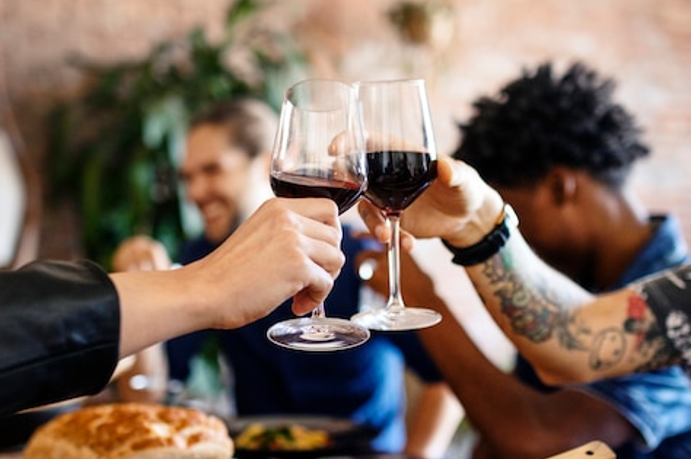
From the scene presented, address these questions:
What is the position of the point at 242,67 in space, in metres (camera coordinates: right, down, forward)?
(-0.45, -0.70, 4.74)

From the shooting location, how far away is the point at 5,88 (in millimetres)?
4163

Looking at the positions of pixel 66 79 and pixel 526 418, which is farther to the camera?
pixel 66 79

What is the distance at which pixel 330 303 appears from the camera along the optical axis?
2775 millimetres

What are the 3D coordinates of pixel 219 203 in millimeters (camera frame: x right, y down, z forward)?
(-382, -79, 3302)

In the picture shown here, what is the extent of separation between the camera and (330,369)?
2.74 m

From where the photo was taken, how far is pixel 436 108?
17.1ft

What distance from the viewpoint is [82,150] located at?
4.22 m

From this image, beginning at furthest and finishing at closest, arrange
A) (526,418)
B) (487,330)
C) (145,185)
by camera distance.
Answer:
(487,330)
(145,185)
(526,418)

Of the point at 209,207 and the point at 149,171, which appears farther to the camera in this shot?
the point at 149,171

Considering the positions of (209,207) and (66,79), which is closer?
(209,207)

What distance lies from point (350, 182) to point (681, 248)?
124 centimetres

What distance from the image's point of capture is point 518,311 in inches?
65.4

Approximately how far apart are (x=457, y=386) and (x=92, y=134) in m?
2.63

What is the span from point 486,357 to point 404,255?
0.26 meters

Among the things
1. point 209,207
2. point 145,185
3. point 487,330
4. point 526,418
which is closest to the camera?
point 526,418

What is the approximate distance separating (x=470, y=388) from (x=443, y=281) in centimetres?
313

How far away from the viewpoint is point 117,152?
4.22 m

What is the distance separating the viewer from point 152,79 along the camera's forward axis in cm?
420

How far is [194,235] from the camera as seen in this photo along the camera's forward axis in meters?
4.15

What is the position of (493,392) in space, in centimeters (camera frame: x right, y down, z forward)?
(29, 32, 210)

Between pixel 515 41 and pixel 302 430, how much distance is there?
12.7 feet

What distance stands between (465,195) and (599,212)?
0.91 meters
